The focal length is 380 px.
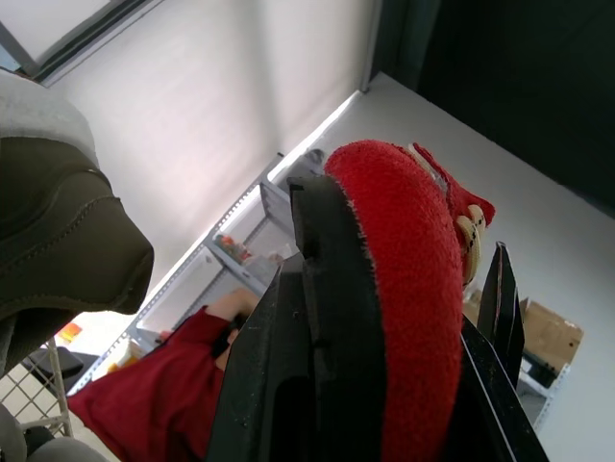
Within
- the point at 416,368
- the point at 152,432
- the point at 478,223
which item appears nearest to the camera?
the point at 416,368

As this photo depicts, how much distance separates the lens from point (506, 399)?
0.063 m

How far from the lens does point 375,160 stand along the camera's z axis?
0.237 feet

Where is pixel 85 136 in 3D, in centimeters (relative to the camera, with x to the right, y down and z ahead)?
(-9.7, -4.1, 16.4)

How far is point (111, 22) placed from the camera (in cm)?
98.4

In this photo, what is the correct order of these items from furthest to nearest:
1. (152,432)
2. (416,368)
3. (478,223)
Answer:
(152,432)
(478,223)
(416,368)

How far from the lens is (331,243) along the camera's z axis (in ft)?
0.212

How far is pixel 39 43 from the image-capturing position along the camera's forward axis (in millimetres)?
892

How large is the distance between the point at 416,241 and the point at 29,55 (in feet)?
3.739

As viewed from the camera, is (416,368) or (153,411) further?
(153,411)

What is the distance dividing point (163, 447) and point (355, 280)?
106.0cm

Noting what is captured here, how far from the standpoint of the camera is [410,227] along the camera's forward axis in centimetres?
6.2

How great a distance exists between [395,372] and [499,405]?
2.0 centimetres

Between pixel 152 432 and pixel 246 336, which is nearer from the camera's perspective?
pixel 246 336

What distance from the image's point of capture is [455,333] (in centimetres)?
6.0

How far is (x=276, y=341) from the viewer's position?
2.53 inches

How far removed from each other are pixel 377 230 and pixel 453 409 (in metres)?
0.032

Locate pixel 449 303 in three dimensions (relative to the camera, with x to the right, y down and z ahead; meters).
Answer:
(0.022, 0.011, 0.060)

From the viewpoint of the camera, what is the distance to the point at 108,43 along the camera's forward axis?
1.005 metres

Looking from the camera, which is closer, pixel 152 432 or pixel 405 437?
pixel 405 437

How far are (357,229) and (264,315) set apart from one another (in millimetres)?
24

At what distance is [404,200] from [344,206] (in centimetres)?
1.1

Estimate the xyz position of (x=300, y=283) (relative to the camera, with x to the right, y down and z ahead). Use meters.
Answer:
(-0.002, 0.010, 0.076)
